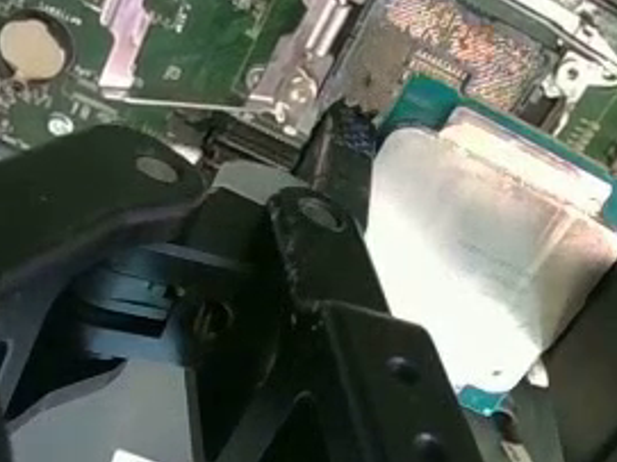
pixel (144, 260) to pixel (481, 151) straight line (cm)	5.6
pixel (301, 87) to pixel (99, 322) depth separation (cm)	17.9
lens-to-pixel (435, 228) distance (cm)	13.9
